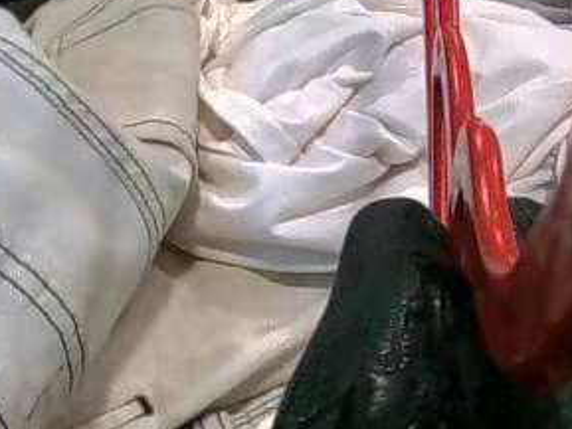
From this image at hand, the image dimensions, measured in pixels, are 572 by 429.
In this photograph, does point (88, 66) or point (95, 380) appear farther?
point (88, 66)

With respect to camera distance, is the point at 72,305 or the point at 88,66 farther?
the point at 88,66

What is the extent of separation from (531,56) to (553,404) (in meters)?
0.301

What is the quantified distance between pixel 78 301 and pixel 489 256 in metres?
0.179

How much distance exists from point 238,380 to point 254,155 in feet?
0.288

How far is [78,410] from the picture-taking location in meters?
0.268

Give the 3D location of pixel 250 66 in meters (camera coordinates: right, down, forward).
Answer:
(-0.016, -0.070, 0.375)

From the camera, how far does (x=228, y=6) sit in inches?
17.06

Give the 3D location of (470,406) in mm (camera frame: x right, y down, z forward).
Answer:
(15, 16, 66)

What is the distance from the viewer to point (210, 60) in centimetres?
37.4

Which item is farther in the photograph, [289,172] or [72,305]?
[289,172]

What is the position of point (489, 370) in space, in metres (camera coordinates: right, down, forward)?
(0.018, 0.014, 0.070)

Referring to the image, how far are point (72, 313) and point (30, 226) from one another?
26 mm

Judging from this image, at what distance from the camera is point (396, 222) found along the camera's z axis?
8.3 centimetres

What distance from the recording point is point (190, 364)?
0.940 feet

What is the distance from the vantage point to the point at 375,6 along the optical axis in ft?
1.229

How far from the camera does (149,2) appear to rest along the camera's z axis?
39.3 cm

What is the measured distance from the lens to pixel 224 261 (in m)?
0.319

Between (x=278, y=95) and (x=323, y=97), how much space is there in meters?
0.025

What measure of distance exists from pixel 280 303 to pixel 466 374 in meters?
0.245

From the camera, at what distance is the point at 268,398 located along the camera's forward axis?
0.288 meters
